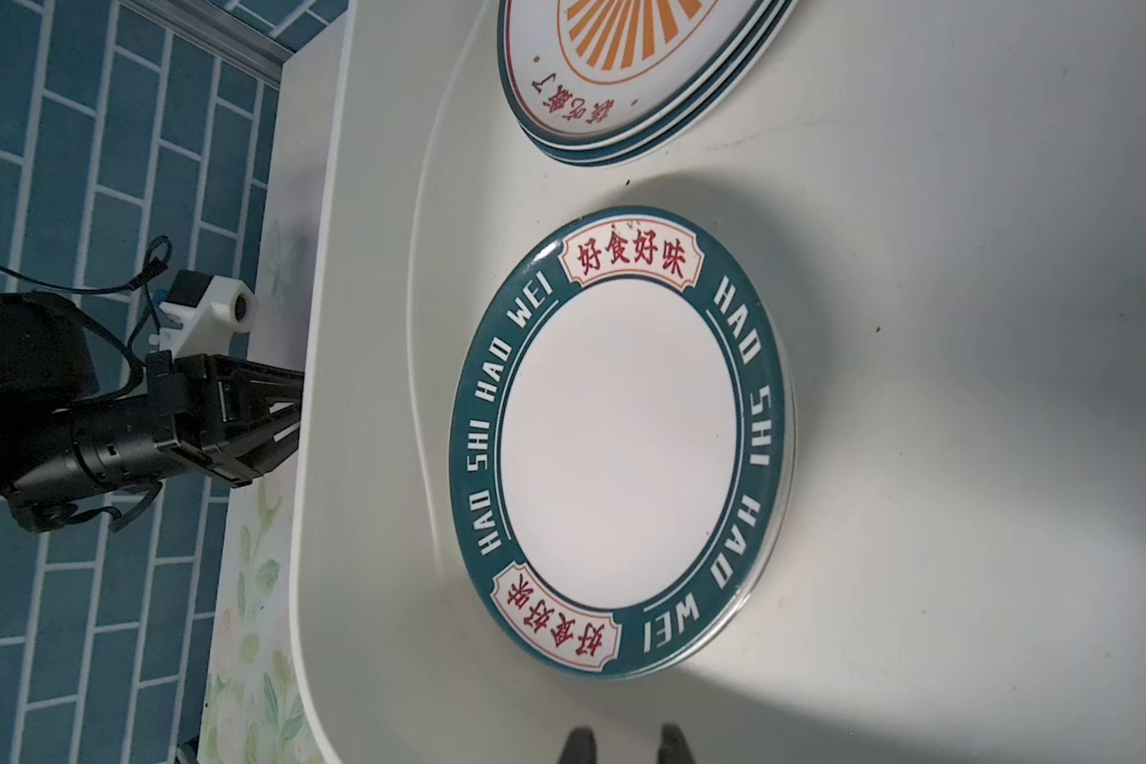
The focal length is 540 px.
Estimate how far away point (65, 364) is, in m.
0.337
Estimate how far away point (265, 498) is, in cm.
51.5
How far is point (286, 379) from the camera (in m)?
0.385
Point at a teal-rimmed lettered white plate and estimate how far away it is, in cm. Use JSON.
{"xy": [622, 426], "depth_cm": 23.2}
